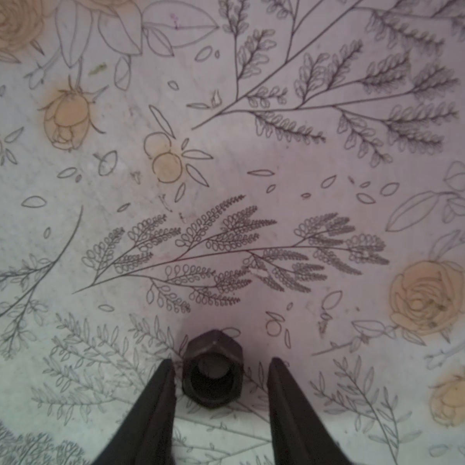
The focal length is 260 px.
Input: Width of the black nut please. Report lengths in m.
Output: 0.020 meters.
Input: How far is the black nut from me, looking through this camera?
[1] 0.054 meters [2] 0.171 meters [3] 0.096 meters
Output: [3] 0.096 meters
